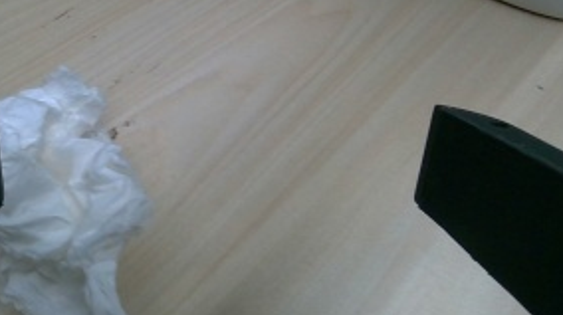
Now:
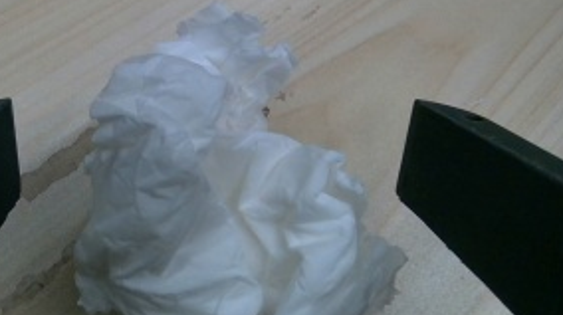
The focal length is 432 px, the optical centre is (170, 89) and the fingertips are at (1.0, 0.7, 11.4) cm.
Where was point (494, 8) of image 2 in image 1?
[277, 58]
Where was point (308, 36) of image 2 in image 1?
[150, 83]
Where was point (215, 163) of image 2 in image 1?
[52, 156]
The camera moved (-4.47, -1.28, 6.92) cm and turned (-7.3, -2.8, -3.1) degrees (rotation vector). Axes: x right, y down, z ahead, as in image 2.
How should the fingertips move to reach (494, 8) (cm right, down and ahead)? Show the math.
Same point in image 1: (277, 58)
Lens distortion: small
Corrected for the turn = (277, 58) rotated by (7.3, 2.8, 3.1) degrees = (305, 8)
Parallax in x = 305 - 494 = -189 px
Pixels from centre = 305 - 170 = 135 px
Depth = (focal length · move right - pixels from centre · move ahead) / parallax = (432 · (-4.47) - 135 · 6.92) / (-189) = (-1931.04 - 934.2) / (-189) = -2865.24 / (-189) = 15.2 cm
Right of the camera ≈ 11.6 cm
Down from the camera ≈ -2.9 cm
Offset = (right, down, depth) - fingertips = (11.6, -2.9, 15.2) - (1.0, 0.7, 11.4) = (10.6, -3.6, 3.8) cm
Between the fingers? no
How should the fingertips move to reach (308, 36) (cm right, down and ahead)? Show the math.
Same point in image 1: (150, 83)
Lens distortion: small
Corrected for the turn = (150, 83) rotated by (7.3, 2.8, 3.1) degrees = (173, 27)
Parallax in x = 173 - 308 = -135 px
Pixels from centre = 173 - 170 = 3 px
Depth = (focal length · move right - pixels from centre · move ahead) / parallax = (432 · (-4.47) - 3 · 6.92) / (-135) = (-1931.04 - 20.76) / (-135) = -1951.8 / (-135) = 14.5 cm
Right of the camera = (x - centre x) · depth / focal length = (308 - 170) · 14.5 / 432 = 4.6 cm
Down from the camera = (y - centre y) · depth / focal length = (36 - 89) · 14.5 / 432 = -1.8 cm
Offset = (right, down, depth) - fingertips = (4.6, -1.8, 14.5) - (1.0, 0.7, 11.4) = (3.6, -2.5, 3.1) cm
Between the fingers? no
